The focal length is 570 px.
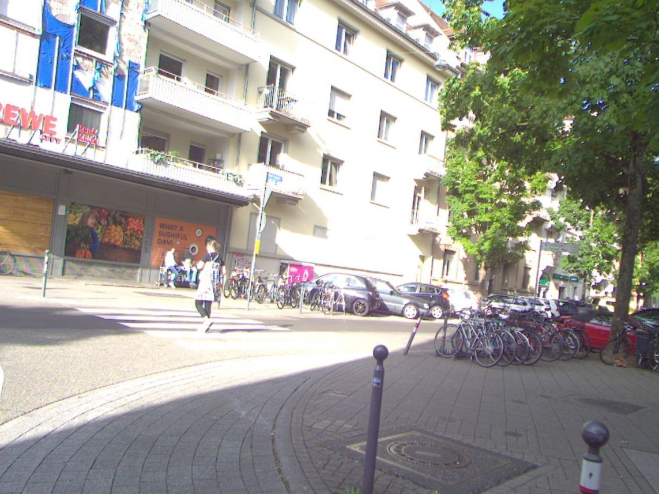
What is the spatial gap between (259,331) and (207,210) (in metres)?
11.8

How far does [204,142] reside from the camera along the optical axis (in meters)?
24.4

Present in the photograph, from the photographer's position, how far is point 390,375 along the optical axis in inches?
336

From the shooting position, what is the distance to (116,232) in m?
20.3

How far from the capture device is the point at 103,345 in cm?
844

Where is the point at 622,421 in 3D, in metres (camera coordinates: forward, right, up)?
(6.59, 3.52, -2.01)

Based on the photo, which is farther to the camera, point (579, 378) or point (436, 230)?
point (436, 230)

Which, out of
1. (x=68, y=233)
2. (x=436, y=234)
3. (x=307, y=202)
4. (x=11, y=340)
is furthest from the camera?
(x=436, y=234)

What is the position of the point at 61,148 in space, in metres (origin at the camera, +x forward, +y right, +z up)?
(18.98, -8.60, 3.03)

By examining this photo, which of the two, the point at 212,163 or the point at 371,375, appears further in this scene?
the point at 212,163

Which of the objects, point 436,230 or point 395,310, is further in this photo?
point 436,230

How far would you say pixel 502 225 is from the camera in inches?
1156

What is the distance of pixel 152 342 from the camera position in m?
9.10

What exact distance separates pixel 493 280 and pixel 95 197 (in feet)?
99.9

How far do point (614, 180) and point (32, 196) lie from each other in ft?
57.5

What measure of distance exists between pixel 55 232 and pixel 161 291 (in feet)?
12.3

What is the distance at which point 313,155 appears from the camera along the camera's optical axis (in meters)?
27.3

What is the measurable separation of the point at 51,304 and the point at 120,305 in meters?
1.73

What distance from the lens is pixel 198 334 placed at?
422 inches

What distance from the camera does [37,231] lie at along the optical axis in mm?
18463

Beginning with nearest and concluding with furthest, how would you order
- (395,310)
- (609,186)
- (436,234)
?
(609,186), (395,310), (436,234)

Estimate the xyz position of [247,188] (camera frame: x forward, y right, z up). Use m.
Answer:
(24.57, -3.47, 2.36)

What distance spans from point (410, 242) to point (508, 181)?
22.9 feet
